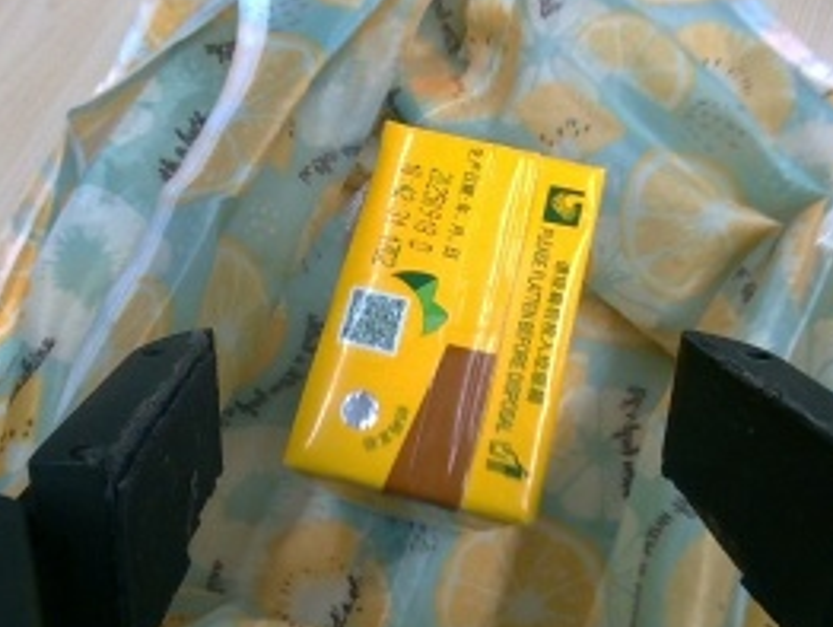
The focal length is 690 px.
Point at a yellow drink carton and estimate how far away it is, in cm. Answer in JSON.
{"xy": [427, 402], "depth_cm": 10.8}
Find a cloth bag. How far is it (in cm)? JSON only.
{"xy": [596, 55], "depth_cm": 18.8}
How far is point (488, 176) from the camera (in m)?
0.120
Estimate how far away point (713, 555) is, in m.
0.145
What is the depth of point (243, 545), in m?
0.203
